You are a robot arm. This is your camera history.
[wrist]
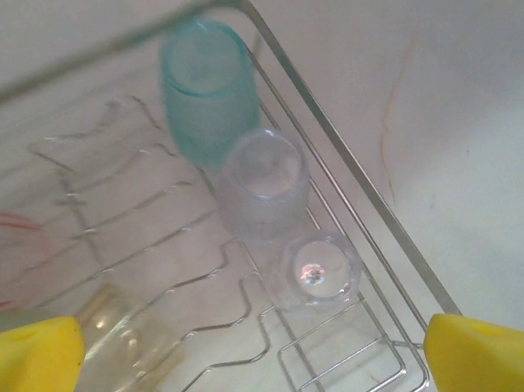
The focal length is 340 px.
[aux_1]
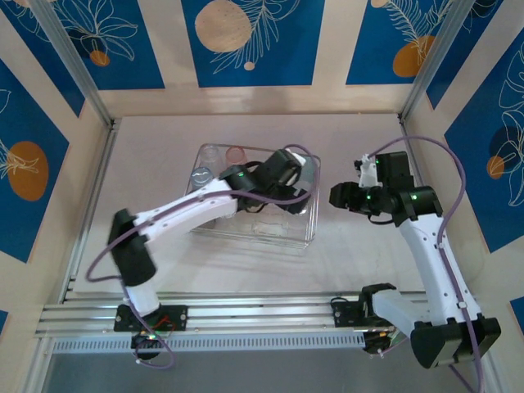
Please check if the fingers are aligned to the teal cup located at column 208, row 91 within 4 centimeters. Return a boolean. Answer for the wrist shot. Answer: false
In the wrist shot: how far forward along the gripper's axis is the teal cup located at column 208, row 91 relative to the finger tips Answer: 13.6 centimeters
